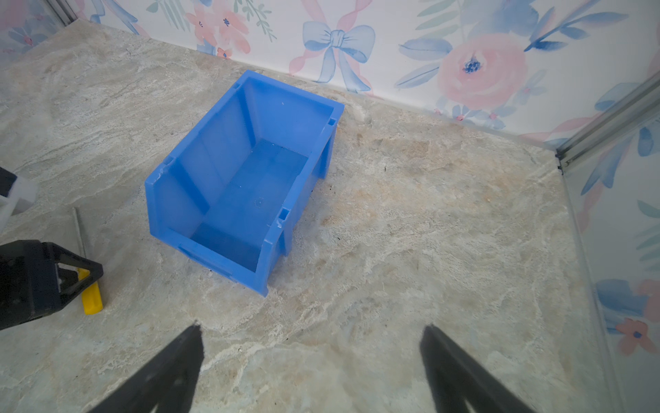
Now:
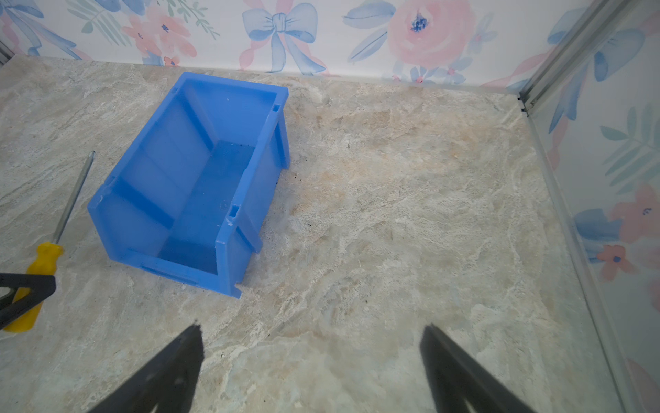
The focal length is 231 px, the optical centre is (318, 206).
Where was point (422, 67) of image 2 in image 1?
[466, 107]
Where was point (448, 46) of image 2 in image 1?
[495, 92]
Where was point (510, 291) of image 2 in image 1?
[528, 345]
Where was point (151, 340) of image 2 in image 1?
[173, 320]
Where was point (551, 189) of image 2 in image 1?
[578, 251]
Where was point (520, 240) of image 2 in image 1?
[544, 296]
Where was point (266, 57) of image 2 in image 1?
[315, 68]
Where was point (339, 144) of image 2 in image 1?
[375, 165]
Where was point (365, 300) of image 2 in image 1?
[384, 324]
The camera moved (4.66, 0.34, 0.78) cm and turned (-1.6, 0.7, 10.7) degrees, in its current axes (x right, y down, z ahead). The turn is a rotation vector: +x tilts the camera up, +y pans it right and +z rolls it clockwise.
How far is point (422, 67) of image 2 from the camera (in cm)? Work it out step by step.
Match in image 1: (466, 107)
Lens distortion: small, but non-square pixels can throw off triangulation
Depth by eye ≈ 46.7 cm
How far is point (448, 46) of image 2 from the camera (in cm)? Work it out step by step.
Match in image 1: (495, 92)
Lens distortion: small, but non-square pixels can throw off triangulation
Depth by eye ≈ 43.0 cm
